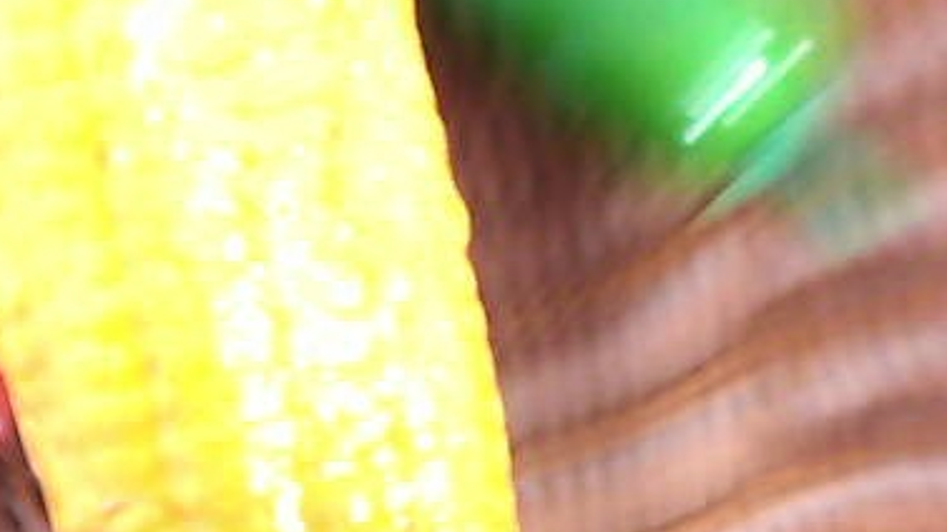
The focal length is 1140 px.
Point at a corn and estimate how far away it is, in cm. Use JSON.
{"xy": [162, 13], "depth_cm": 8.4}
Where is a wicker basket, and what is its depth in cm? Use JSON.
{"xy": [815, 478], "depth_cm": 18.7}
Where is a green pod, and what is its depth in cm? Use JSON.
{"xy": [664, 21], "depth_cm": 15.8}
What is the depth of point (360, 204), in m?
0.089
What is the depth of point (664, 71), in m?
0.161
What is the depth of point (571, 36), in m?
0.166
